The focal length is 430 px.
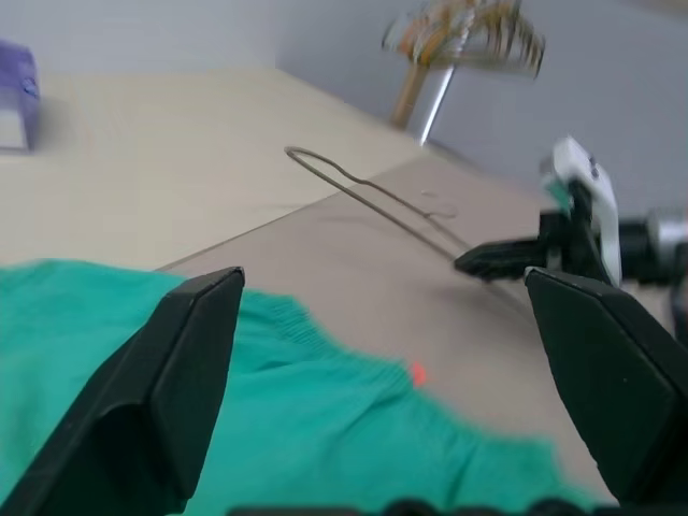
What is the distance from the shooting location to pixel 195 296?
0.078 m

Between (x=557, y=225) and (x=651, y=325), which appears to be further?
(x=557, y=225)

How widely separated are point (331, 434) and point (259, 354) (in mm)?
71

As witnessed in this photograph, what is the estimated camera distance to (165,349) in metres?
0.065

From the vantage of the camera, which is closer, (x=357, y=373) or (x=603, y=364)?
(x=603, y=364)

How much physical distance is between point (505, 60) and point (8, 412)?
0.818 m

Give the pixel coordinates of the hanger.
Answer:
(366, 194)

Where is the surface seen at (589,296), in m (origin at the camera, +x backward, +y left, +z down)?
(-0.080, -0.047, 0.007)

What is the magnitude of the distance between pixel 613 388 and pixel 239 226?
35.7 centimetres

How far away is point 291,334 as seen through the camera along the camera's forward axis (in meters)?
0.291

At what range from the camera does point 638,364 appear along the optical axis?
6.7cm

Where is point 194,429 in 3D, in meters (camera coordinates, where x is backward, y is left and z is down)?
(-0.072, 0.026, 0.029)

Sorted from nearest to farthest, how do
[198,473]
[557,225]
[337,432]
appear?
[198,473], [337,432], [557,225]

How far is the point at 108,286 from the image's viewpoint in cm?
27.5

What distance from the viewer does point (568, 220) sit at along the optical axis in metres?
0.299

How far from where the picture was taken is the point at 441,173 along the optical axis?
27.79 inches

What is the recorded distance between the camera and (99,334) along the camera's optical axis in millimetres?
236

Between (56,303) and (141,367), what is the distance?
0.238 metres
